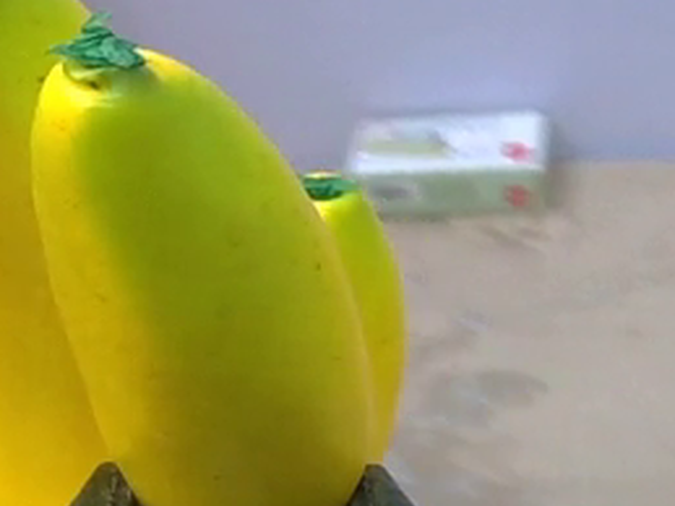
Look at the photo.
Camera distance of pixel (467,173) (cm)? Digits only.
61
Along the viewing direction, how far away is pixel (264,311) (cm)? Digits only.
11
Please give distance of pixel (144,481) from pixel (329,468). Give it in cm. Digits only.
2
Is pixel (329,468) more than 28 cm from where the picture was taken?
no
